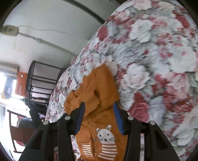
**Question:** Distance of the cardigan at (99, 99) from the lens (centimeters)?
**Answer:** 24.8cm

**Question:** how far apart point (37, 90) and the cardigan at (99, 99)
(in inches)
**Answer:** 50.5in

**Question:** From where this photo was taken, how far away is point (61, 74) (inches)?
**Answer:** 33.4in

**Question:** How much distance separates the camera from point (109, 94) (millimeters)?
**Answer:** 220mm

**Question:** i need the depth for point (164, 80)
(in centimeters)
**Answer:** 12.2cm

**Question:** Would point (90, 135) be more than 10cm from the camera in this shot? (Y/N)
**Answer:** Y

